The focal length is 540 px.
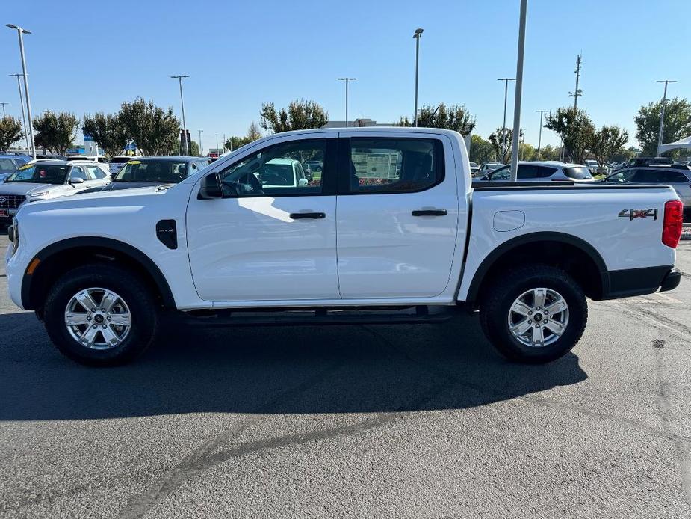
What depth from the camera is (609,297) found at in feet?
15.3

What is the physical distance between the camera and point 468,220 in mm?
4383

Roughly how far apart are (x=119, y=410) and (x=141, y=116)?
4712cm

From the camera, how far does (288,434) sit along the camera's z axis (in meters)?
3.47

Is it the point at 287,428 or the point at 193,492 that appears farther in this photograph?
the point at 287,428

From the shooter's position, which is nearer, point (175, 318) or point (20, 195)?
point (175, 318)

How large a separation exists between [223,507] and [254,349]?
2.38m

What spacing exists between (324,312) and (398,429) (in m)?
1.36

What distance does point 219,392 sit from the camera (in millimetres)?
4090

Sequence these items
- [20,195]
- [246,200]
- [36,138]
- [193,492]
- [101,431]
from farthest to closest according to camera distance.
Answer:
[36,138] > [20,195] > [246,200] > [101,431] > [193,492]

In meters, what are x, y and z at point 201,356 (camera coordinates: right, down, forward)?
(-1.31, 0.88, 4.88)

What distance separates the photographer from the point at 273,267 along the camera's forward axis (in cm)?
438

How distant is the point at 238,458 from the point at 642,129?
84.5m

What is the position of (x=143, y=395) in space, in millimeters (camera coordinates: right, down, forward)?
(-1519, 1027, 4039)

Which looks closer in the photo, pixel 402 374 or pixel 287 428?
pixel 287 428

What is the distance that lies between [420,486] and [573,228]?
2.59 meters

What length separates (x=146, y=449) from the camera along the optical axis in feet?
10.8

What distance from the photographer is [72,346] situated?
446 cm

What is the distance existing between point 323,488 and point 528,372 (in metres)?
2.36

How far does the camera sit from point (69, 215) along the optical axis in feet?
14.2

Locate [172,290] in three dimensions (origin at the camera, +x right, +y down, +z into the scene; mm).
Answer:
(-1426, 255, 4414)

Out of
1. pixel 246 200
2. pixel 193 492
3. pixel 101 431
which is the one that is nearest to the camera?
pixel 193 492

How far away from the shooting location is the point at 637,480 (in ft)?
9.77
